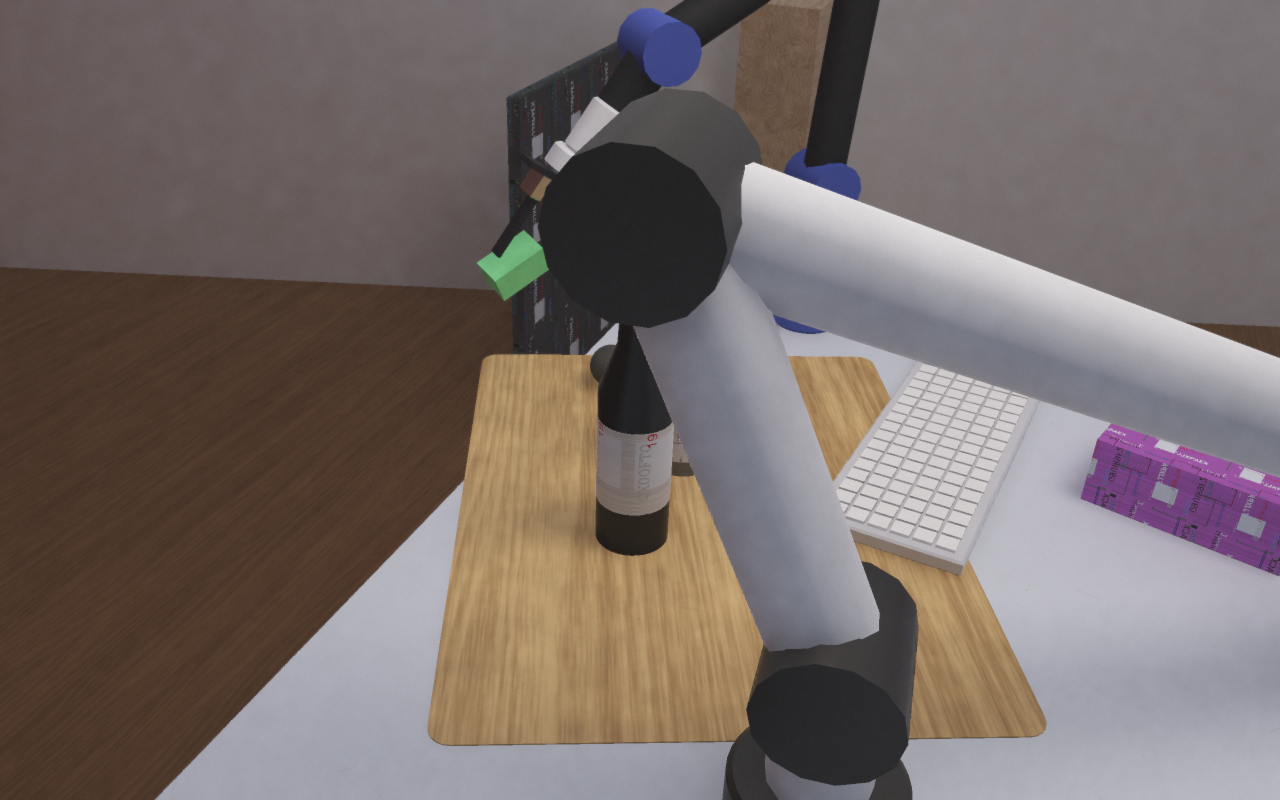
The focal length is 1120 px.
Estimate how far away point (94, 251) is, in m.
3.557
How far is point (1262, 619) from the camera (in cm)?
86.2
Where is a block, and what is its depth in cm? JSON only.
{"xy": [514, 266], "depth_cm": 109.2}
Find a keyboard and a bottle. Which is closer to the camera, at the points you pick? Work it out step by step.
Keyboard: at (933, 466), depth ≈ 100.2 cm
Bottle: at (632, 453), depth ≈ 85.3 cm
Comparison: 85.3 < 100.2
Closer to the camera: bottle
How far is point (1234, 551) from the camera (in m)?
0.924
